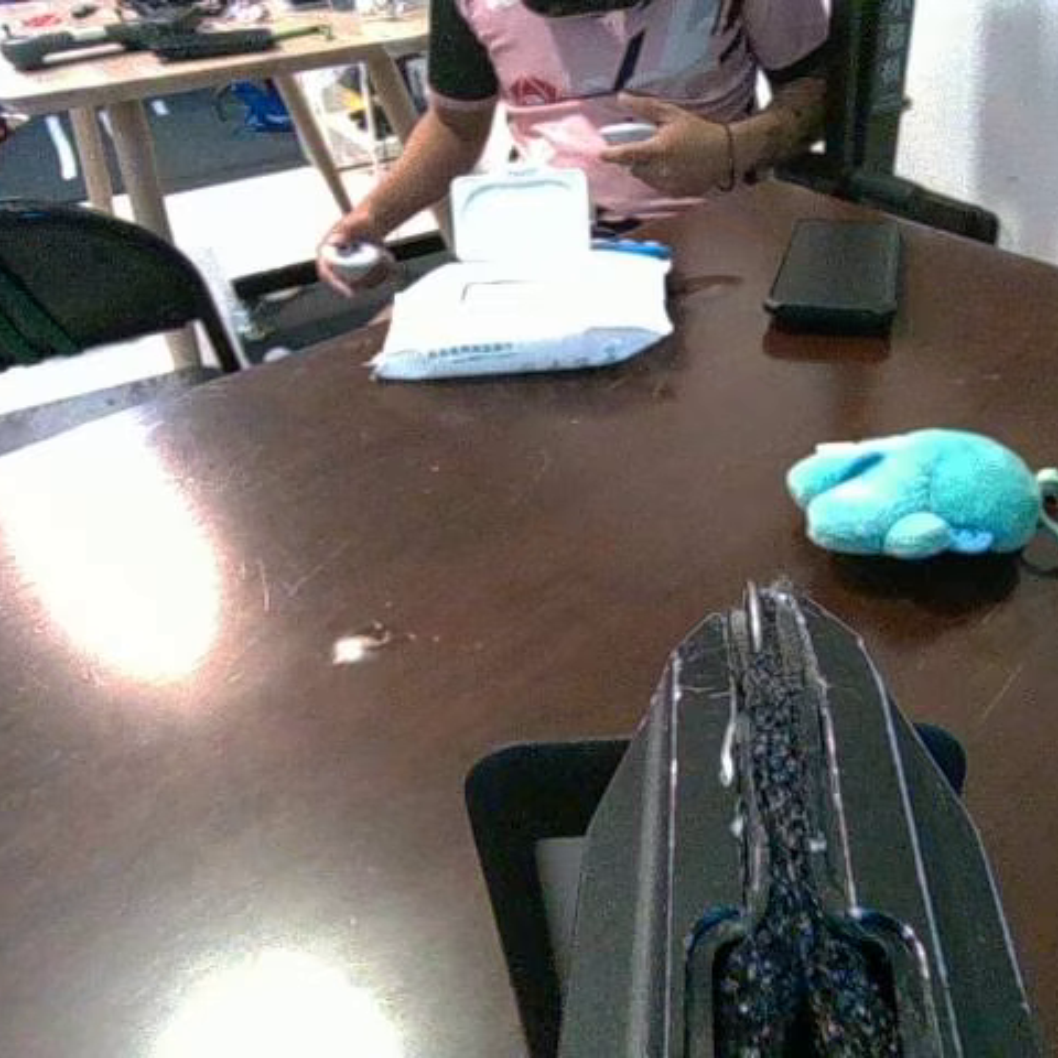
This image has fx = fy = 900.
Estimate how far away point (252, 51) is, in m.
1.167
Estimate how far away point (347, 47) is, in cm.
117.6
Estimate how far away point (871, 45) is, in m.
0.957
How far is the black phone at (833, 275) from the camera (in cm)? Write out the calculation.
Real span ≈ 7.2 cm
Endpoints: (778, 272), (897, 279)
Apparent span = √((897 - 778)² + (279 - 272)²) = 119 px
Depth = focal length · real span / apparent span = 900 · 7.2 / 119 = 54.5 cm
